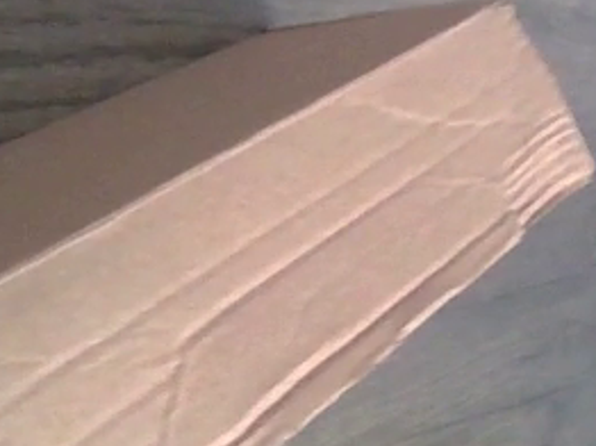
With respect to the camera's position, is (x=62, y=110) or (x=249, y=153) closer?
(x=249, y=153)

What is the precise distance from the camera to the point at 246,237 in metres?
0.165

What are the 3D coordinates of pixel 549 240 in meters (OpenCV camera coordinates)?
(0.123, 0.009, 0.435)

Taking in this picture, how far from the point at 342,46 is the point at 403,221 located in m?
0.055

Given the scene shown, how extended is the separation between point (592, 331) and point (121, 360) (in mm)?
383

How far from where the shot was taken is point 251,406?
163 mm

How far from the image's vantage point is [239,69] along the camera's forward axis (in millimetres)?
238

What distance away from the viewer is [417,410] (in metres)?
0.368

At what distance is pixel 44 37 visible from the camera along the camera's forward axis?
233mm

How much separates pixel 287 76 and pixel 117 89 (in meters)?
0.062

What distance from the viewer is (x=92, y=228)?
14.5 centimetres

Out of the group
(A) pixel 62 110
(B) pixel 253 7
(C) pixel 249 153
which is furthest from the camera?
(B) pixel 253 7

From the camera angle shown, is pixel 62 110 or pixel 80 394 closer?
pixel 80 394

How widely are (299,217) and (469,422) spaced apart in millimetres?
255

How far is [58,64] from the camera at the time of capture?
237 mm

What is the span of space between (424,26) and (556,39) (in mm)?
224

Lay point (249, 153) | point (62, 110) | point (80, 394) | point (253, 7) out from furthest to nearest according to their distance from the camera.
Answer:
point (253, 7) → point (62, 110) → point (249, 153) → point (80, 394)

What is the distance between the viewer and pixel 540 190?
22.2cm

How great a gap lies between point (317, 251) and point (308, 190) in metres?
0.012

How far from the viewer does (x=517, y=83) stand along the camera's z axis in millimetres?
220

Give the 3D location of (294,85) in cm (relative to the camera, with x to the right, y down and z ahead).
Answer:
(-0.1, -3.1, 20.0)

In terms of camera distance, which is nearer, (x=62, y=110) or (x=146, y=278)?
(x=146, y=278)

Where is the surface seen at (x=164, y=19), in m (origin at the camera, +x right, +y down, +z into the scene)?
(-0.038, -0.058, 0.260)
